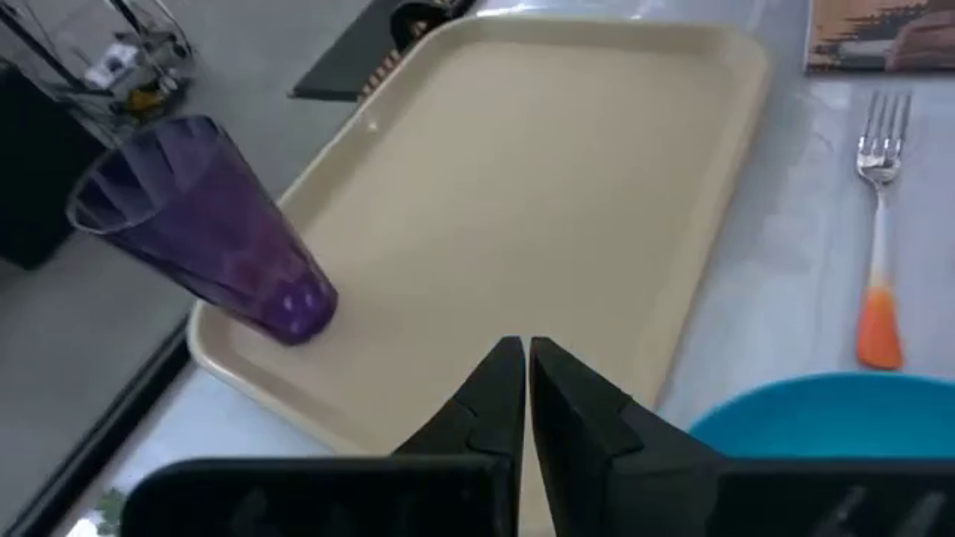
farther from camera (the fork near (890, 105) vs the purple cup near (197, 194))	the fork
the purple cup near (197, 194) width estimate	8.0 centimetres
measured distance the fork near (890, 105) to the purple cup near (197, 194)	47.2 centimetres
